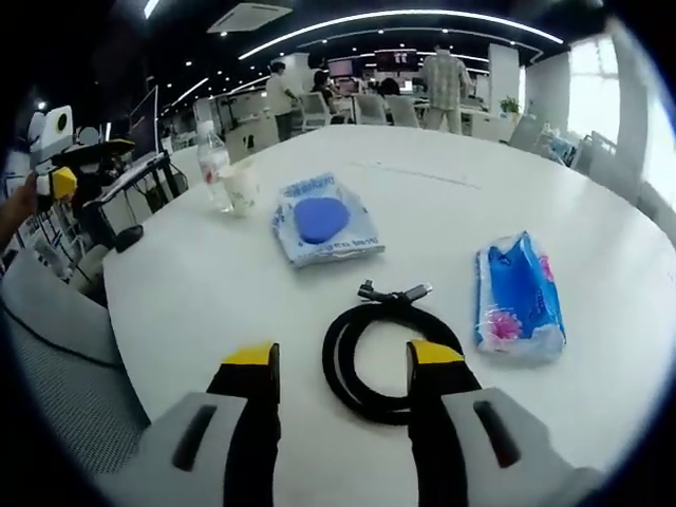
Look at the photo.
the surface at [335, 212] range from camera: 30.7 centimeters
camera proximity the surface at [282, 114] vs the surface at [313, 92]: the surface at [313, 92]
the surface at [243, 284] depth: 23.4 centimeters
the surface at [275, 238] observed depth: 29.9 centimeters
